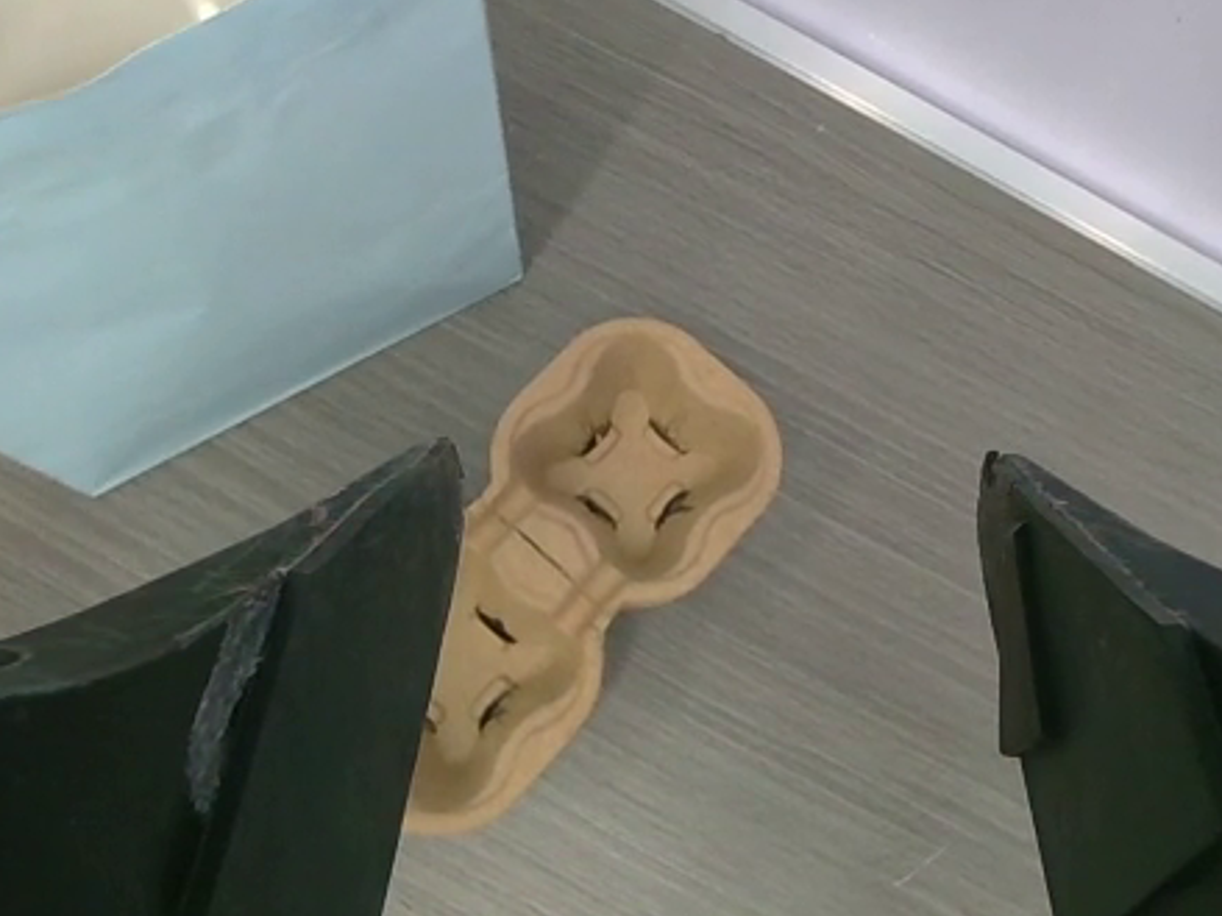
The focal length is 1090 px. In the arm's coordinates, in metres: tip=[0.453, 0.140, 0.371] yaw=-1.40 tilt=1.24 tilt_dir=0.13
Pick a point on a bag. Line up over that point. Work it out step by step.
Bag: pixel (171, 157)
Where the gripper would land: (617, 668)
Error right in the image ≈ -0.134 m
Error up in the image ≈ 0.115 m
Image right, in the arm's axes = (cos(yaw), sin(yaw)) = (cos(-1.40), sin(-1.40)) = (0.170, -0.985)
Image up, in the arm's axes = (-sin(yaw), cos(yaw)) = (0.985, 0.170)
Move = error right · image right + error up · image up = -0.134 · (0.170, -0.985) + 0.115 · (0.985, 0.170) = (0.090, 0.152) m
Goal = tip + move = (0.453, 0.140) + (0.090, 0.152) = (0.543, 0.292) m
Length of the move = √(0.090² + 0.152²) = 0.177 m
Already lined up (within 0.02 m)? 0.177 ≥ 0.02, so no
